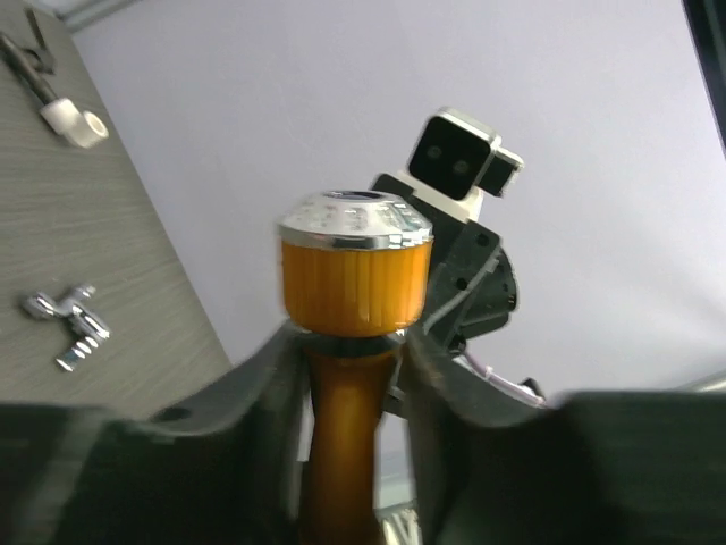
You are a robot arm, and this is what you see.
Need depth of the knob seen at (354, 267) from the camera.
approximately 10.2 cm

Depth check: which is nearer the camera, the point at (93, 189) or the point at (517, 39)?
the point at (93, 189)

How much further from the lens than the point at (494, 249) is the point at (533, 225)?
approximately 52.3 cm

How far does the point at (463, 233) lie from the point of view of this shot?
approximately 23.4 cm

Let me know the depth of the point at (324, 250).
approximately 10.1 cm

